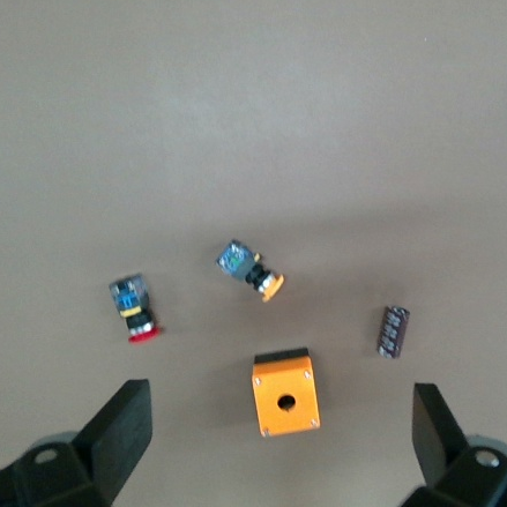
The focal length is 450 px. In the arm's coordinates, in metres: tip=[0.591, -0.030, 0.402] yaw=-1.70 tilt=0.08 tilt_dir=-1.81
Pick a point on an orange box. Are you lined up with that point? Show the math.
Orange box: at (283, 380)
Spot straight below the gripper: (277, 239)
Error right in the picture ≈ 0.004 m
Error up in the picture ≈ -0.161 m
Picture right, in the arm's axes = (cos(yaw), sin(yaw)) = (cos(-1.70), sin(-1.70)) = (-0.129, -0.992)
Picture up, in the arm's axes = (-sin(yaw), cos(yaw)) = (0.992, -0.129)
Move = error right × picture right + error up × picture up = 0.004 × (-0.129, -0.992) + (-0.161) × (0.992, -0.129) = (-0.160, 0.017) m
Goal = tip + move = (0.591, -0.030) + (-0.160, 0.017) = (0.431, -0.013) m
Length of the move = √((-0.160)² + 0.017²) = 0.161 m
Lined up (within 0.02 m)? 0.161 ≥ 0.02, so no
